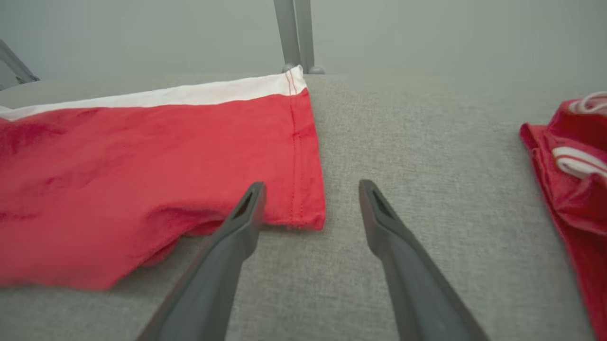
the garment at <142, 165> distance from lens - 6 inches
camera range to the surface at <413, 230> - 5 inches
more distant of the surface at <503, 36> / the surface at <320, 95> - the surface at <503, 36>
dist the surface at <294, 309> to the garment at <142, 165> - 5 inches
farther of the surface at <294, 309> and the surface at <134, 128> - the surface at <134, 128>
the surface at <306, 247> depth value - 5 inches
the surface at <156, 64> depth - 26 inches
distance from the surface at <156, 64> to the surface at <306, 247> - 30 inches
